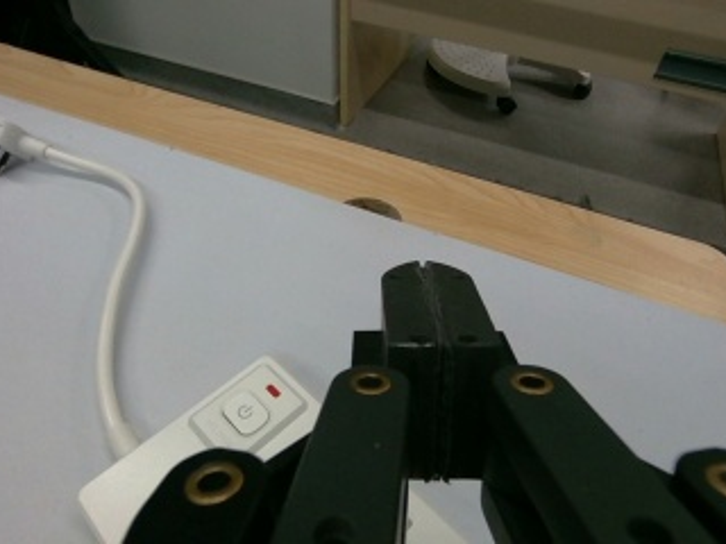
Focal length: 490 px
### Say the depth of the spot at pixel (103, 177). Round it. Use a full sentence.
The scene depth at the spot at pixel (103, 177) is 0.3 metres.

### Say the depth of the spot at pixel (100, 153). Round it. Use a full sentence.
The scene depth at the spot at pixel (100, 153) is 0.3 metres.

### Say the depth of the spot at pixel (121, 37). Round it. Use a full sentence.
The scene depth at the spot at pixel (121, 37) is 1.6 metres.

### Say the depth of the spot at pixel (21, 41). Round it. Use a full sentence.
The scene depth at the spot at pixel (21, 41) is 1.2 metres.

